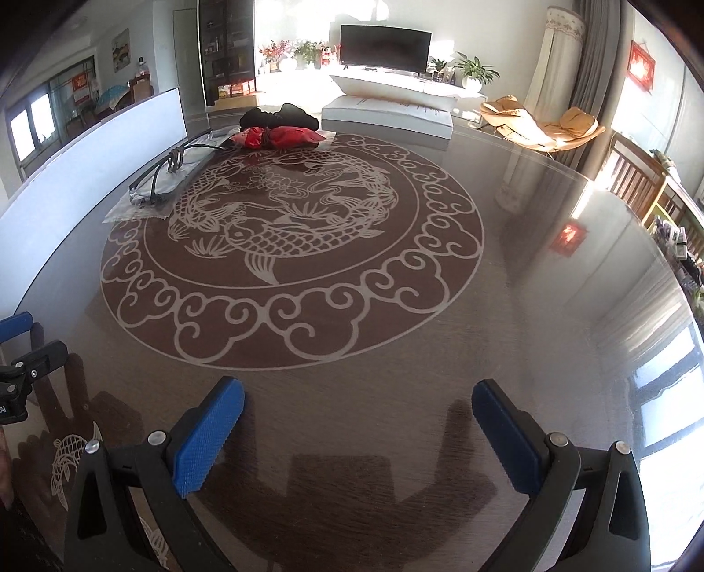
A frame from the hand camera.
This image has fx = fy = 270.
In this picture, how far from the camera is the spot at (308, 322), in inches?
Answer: ~5.4 inches
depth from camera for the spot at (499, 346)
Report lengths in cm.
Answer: ~13.4 centimetres
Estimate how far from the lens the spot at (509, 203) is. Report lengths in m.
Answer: ~0.233 metres
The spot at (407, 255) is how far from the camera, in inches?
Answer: ~6.8 inches
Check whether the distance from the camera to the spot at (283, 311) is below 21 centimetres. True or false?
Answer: true
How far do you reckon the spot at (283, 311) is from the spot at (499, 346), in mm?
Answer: ~120 millimetres
